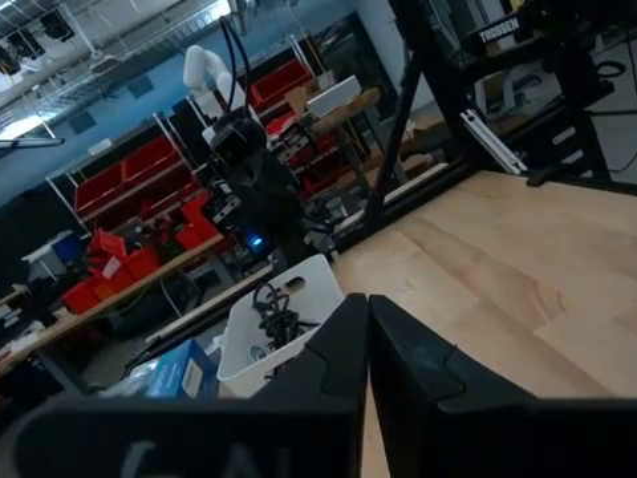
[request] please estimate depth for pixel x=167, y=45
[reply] Pixel x=167, y=45 sits about 4.7 m away.
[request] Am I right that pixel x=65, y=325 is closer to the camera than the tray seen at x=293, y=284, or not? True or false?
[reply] false
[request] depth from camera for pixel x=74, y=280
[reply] Maybe 2.6 m.
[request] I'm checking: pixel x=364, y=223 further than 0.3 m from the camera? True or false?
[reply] true
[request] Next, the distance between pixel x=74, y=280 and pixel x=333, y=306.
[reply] Somewhere around 2.5 m.
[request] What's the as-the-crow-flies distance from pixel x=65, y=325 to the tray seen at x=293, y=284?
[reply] That's roughly 2.2 m.
